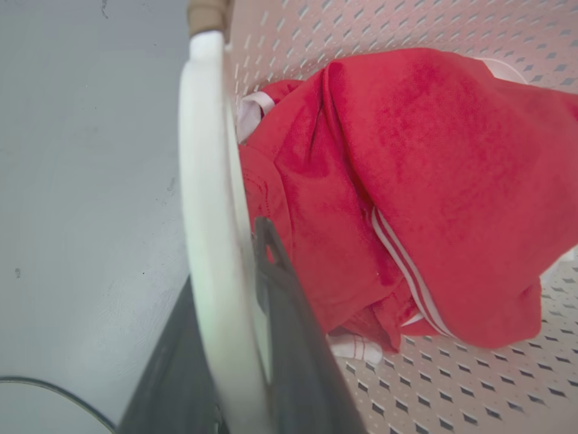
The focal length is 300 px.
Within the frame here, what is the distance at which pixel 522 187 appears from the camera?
0.201 metres

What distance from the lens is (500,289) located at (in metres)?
0.215

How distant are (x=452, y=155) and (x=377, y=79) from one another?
74 mm

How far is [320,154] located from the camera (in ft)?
0.749

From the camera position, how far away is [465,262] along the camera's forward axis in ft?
0.708

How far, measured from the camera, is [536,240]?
206mm

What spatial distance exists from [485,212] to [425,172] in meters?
0.046

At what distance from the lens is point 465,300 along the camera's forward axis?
0.217m

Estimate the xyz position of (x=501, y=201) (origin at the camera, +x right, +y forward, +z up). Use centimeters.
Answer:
(13.9, 20.9, 1.1)

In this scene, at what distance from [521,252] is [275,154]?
6.93 inches

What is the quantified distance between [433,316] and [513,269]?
0.198 ft

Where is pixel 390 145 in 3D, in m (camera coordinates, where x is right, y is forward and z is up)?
(0.072, 0.219, 0.051)

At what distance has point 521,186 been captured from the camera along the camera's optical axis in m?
0.201

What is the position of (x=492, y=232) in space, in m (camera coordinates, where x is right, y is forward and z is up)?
(0.134, 0.211, -0.010)

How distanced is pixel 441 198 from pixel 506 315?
95mm

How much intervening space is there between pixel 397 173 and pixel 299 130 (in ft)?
0.252

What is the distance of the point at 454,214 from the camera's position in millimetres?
215

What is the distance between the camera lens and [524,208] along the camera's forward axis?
0.668 ft
